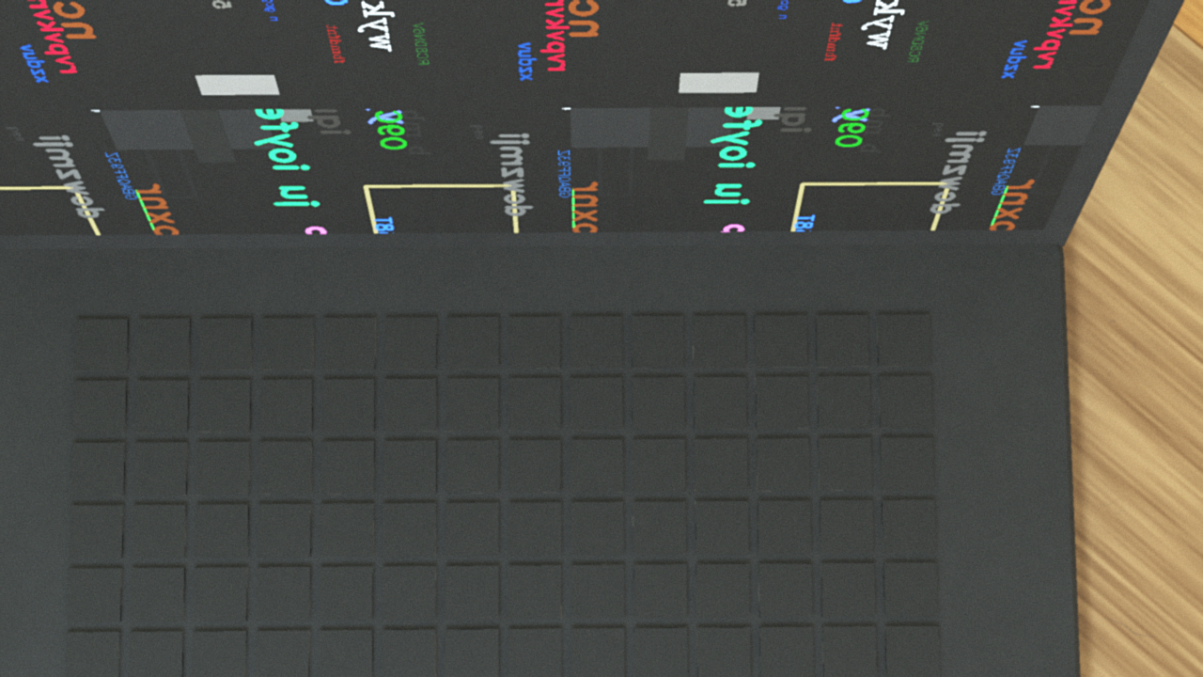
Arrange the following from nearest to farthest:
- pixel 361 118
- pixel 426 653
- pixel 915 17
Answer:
pixel 915 17 → pixel 361 118 → pixel 426 653

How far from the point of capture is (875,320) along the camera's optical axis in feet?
1.72

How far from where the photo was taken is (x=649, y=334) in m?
0.52

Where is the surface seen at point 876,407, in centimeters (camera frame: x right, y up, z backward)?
(8.5, -2.1, -52.1)

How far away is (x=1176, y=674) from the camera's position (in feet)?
1.72

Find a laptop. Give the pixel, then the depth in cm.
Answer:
(546,334), 52.2 cm

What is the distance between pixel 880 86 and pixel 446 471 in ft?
0.57

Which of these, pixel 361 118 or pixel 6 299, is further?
pixel 6 299

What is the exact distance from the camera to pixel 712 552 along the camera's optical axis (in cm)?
51.4

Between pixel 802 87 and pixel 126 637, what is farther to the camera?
pixel 126 637

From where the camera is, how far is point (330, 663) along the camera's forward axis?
20.06 inches

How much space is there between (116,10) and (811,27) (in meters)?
0.17

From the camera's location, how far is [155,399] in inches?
20.41

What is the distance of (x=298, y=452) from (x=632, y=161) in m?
0.14

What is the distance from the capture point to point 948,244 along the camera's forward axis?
1.729 ft

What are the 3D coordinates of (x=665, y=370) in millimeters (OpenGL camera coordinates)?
(20, -10, -522)

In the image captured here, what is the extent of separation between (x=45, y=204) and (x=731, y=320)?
20.8cm

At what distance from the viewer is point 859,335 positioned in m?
0.52
